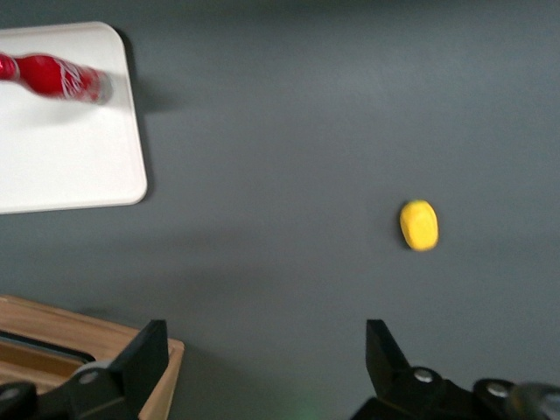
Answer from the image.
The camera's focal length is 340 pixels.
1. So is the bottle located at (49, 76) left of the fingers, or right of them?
left
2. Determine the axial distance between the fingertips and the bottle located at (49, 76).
10.0 inches
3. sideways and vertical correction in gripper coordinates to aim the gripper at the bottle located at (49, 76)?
left by 10.3 inches and up by 7.0 inches
